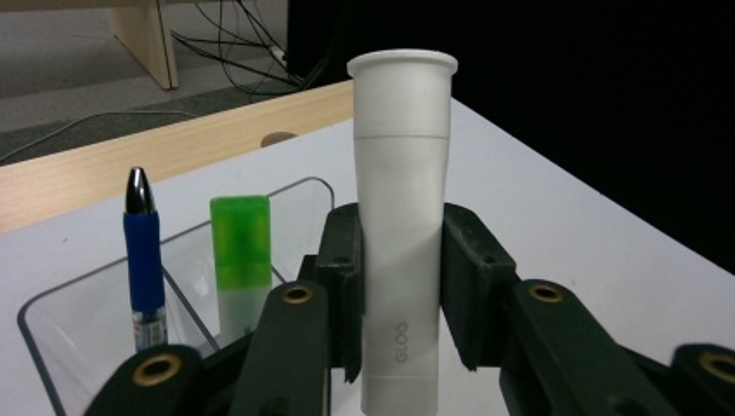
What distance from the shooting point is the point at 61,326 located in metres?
0.130

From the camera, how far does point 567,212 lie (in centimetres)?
38.8

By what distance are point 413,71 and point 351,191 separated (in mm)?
275

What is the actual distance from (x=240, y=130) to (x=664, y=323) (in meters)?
0.437

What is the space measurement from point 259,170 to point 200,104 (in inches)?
52.88

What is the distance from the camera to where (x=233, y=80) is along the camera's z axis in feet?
5.470

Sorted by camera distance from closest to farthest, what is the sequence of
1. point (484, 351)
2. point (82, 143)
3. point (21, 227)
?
1. point (484, 351)
2. point (21, 227)
3. point (82, 143)

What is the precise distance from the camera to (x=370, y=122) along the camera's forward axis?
76 mm

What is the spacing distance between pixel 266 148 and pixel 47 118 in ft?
4.458

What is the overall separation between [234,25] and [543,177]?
2.008 m

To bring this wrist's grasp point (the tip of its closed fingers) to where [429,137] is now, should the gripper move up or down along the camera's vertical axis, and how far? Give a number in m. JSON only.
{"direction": "up", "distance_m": 0.021}

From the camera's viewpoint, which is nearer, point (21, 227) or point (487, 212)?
point (21, 227)

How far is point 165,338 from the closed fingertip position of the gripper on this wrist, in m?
0.106

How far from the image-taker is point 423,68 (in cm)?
7.2

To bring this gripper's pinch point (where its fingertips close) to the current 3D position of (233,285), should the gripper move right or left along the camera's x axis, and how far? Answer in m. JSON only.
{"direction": "left", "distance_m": 0.067}

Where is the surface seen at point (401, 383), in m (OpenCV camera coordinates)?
(0.007, 0.038, 0.082)

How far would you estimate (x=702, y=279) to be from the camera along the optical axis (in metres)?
0.358

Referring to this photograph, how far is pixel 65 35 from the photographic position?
164.4 centimetres

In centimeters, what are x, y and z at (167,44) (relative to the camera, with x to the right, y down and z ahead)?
(-75.1, -61.6, 140.3)

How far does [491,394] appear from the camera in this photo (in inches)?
9.41

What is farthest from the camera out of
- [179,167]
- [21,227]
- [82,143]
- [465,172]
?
[82,143]

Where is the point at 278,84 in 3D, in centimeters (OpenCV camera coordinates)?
(-40.6, -56.6, 171.2)

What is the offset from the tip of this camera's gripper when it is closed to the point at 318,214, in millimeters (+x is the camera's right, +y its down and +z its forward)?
(-35, -4, 82)

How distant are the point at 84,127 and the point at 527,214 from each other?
4.815 ft

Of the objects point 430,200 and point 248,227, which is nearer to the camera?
point 430,200

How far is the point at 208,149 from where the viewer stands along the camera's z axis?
1.234ft

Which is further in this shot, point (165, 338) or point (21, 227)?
point (21, 227)
